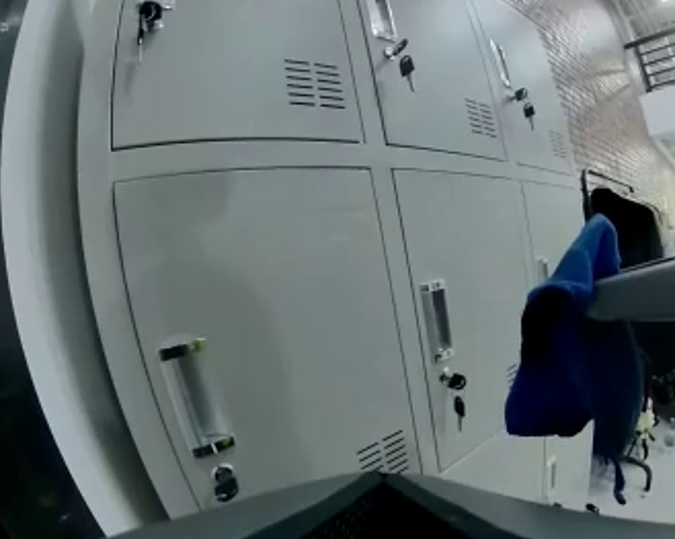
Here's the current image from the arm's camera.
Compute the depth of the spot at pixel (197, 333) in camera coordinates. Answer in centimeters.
27

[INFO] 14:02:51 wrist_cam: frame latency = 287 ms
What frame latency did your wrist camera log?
287 ms

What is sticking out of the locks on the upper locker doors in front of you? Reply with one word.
Keys

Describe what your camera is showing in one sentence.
A bank of pale grey lockers with keys in their locks fills most of the view, with a blue cloth hanging at the right and a brick wall behind.

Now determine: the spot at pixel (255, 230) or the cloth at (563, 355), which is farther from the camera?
spot at pixel (255, 230)

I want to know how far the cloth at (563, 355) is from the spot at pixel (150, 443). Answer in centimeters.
33

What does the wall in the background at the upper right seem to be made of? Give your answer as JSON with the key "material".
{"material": "brick"}

